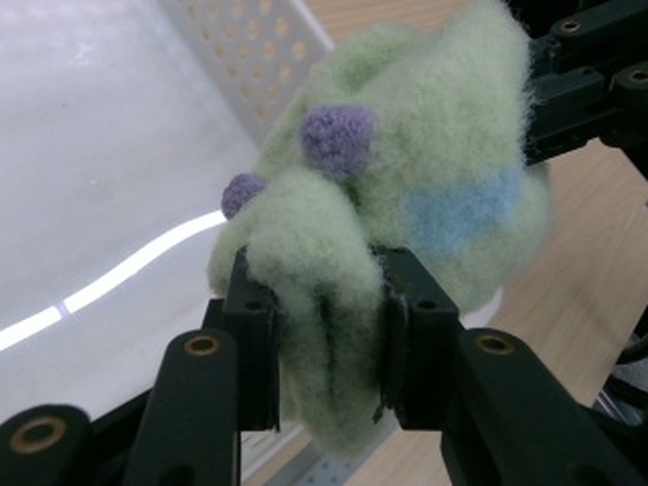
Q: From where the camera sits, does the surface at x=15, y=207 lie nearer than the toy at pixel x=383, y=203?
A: No.
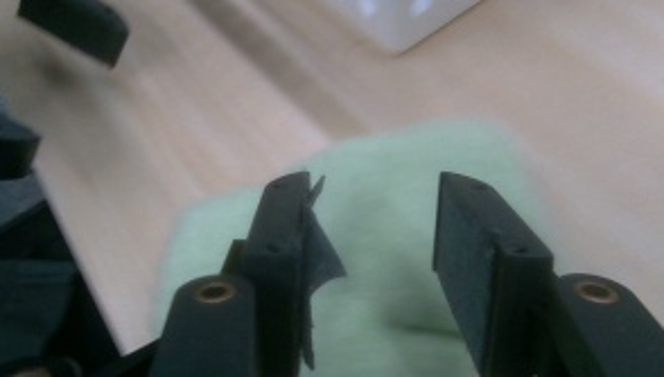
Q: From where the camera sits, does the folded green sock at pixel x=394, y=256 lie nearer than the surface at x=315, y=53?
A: Yes.
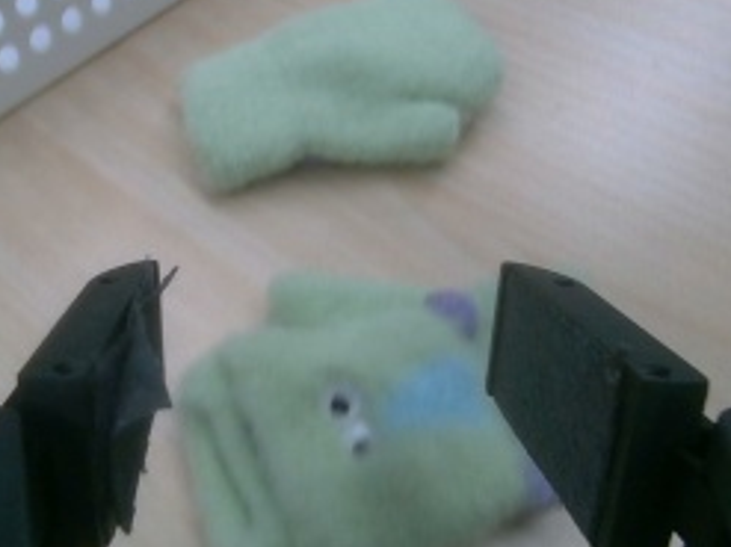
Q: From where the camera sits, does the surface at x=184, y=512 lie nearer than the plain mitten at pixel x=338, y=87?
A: Yes.
